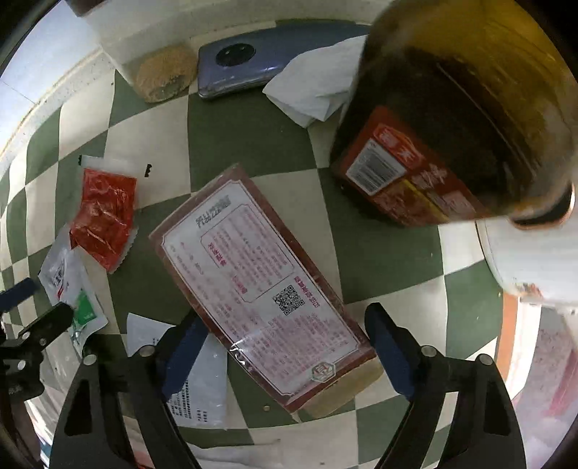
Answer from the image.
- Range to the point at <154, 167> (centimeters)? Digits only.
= 13.6
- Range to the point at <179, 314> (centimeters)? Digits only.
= 13.5
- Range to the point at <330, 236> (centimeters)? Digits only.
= 14.0
